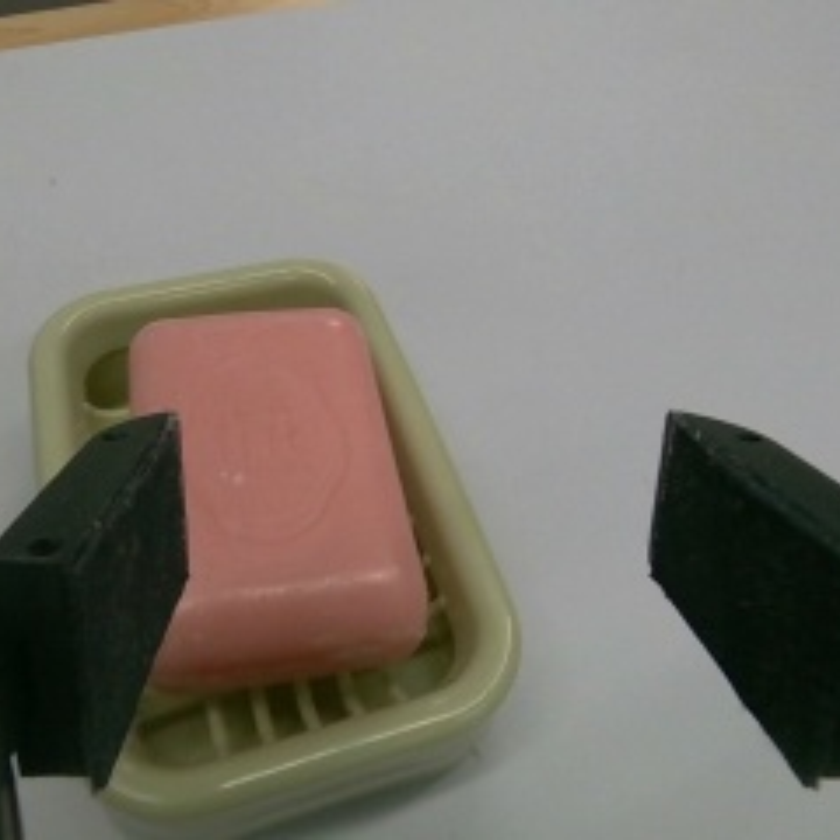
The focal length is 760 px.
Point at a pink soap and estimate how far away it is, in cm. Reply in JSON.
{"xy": [278, 488], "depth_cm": 14.5}
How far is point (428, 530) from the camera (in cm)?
16.3
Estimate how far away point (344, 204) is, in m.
0.261
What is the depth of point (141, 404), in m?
0.158
